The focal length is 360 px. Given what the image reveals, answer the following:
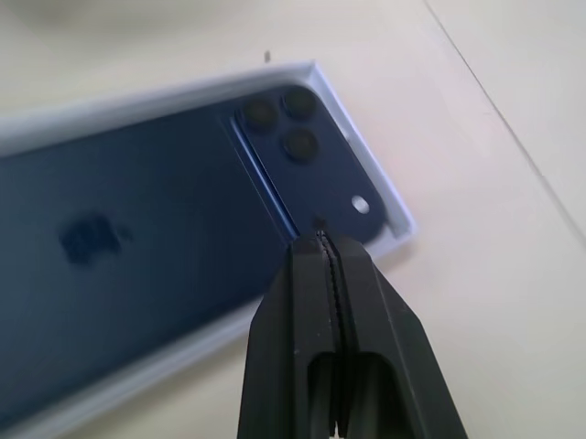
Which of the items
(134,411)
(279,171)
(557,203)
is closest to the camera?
(134,411)

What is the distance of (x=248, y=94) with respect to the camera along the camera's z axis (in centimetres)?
16.3

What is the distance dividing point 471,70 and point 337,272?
0.24m

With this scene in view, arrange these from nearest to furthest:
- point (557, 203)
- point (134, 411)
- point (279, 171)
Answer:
point (134, 411) < point (279, 171) < point (557, 203)

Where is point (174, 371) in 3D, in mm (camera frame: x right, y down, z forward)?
(-35, 47, 109)

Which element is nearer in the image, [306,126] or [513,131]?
[306,126]

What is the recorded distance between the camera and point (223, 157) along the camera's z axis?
0.14 meters

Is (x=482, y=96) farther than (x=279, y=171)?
Yes

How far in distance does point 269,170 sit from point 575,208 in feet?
0.67

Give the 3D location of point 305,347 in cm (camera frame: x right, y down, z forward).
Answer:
(0.3, 2.1, 5.9)

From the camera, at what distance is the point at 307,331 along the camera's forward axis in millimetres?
61

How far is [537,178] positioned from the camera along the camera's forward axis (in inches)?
8.77

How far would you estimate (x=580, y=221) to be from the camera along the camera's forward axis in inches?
8.66

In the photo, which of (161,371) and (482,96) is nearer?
(161,371)

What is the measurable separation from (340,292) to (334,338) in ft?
0.04

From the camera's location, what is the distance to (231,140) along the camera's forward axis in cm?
14.2

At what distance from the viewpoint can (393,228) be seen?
6.36 inches

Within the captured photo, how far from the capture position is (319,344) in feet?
0.19

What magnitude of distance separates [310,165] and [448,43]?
176mm

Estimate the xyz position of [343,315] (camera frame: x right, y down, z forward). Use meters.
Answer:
(0.010, 0.017, 0.065)

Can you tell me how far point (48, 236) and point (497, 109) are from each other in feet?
0.85

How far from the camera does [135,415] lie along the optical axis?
0.335ft
